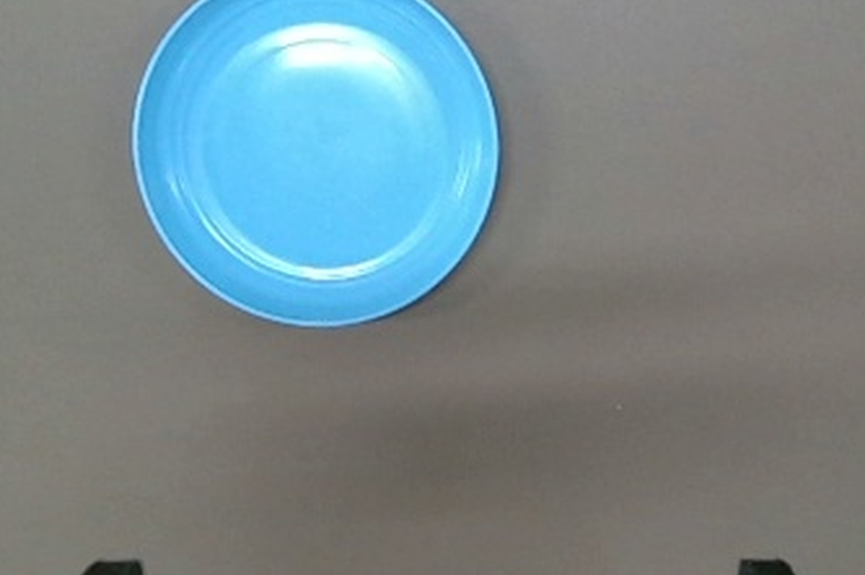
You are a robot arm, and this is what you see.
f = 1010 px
Prompt: Looking at the blue plate at [312, 128], how wide is it?
[1] 19.9 centimetres [2] 37.3 centimetres
Response: [1]

Prompt: What's the depth to the blue plate at [312, 128]?
[1] 30.9 centimetres [2] 56.0 centimetres [3] 101.4 centimetres [4] 17.0 centimetres
Response: [2]

